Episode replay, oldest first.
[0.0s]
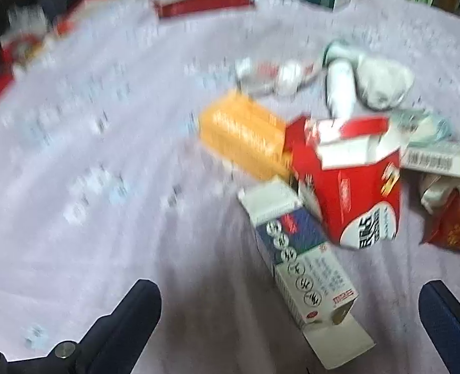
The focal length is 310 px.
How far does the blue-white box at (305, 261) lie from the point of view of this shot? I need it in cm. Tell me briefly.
Its depth is about 17.0 centimeters.
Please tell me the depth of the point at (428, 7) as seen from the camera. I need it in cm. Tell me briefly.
55.3 centimeters.
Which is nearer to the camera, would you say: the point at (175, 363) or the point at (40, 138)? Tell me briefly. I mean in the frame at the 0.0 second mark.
The point at (175, 363) sits closer.
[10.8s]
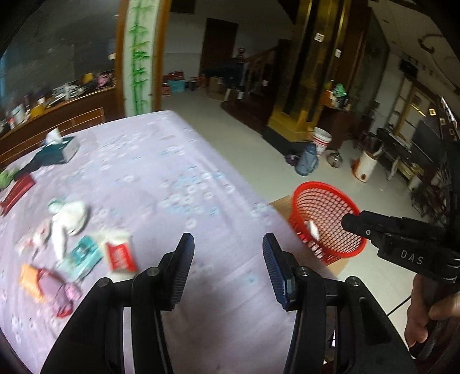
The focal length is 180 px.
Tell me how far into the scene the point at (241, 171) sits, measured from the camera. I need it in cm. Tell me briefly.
171.1 centimeters or so.
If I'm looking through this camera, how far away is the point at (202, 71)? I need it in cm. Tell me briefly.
The camera is 391.8 centimeters from the point at (202, 71).
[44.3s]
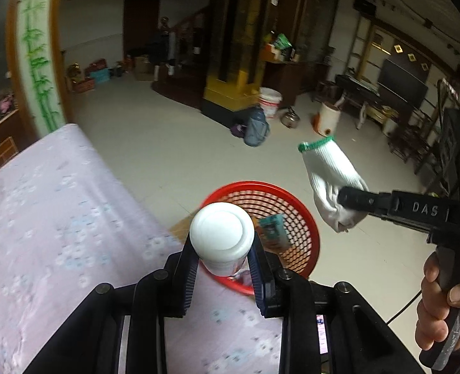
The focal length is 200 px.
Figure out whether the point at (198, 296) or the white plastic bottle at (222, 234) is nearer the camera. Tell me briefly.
The white plastic bottle at (222, 234) is nearer the lens.
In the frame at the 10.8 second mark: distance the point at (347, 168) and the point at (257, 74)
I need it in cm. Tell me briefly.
It comes to 230.4 centimeters.
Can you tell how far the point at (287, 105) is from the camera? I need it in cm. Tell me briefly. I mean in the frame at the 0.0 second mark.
It's about 30.7 centimeters away.
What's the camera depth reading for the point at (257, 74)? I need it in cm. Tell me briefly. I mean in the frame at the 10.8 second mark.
The depth is 279.1 centimeters.
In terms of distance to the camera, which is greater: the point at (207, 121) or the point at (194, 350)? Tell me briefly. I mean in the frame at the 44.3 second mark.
That would be the point at (207, 121).
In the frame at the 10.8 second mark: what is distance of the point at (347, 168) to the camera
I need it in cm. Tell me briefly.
Somewhere near 222.6 centimeters.
